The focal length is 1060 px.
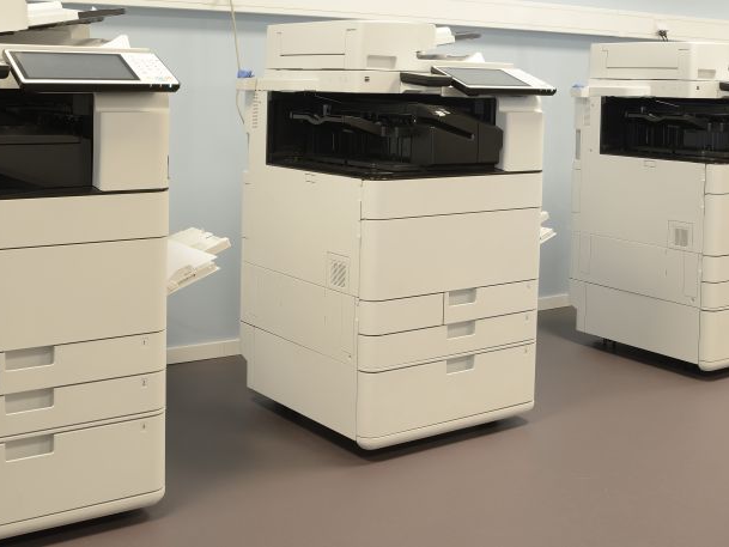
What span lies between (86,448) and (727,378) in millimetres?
2417

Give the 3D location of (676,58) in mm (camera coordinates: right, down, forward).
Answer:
(1087, -751, 3755)

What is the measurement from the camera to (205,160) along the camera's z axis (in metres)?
3.75

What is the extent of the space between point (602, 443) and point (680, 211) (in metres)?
1.06

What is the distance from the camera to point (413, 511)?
2561 mm

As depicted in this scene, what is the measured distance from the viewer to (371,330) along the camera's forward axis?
2.81 meters

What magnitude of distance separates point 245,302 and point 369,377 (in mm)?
646

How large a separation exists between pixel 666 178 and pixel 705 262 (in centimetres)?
33

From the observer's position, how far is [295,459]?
9.47ft

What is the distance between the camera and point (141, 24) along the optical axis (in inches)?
138

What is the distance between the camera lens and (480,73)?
2943mm

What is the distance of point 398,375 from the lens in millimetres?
2880

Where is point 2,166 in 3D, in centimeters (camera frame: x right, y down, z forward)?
(-74, -22, 214)

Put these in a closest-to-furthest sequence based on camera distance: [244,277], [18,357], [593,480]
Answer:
[18,357], [593,480], [244,277]

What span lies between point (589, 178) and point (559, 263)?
967 millimetres

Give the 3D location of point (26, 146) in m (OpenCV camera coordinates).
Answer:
(-0.70, -0.26, 2.17)

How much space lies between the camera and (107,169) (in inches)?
88.0

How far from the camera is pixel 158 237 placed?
2341 millimetres

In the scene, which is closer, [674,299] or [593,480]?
[593,480]

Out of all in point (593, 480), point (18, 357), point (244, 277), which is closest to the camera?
point (18, 357)

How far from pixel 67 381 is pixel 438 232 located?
1101mm

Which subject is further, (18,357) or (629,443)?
(629,443)
